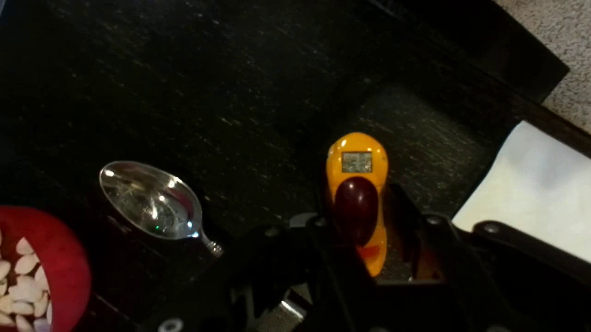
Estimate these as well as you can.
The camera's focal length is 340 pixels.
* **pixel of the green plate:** No green plate visible
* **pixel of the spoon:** (x=154, y=203)
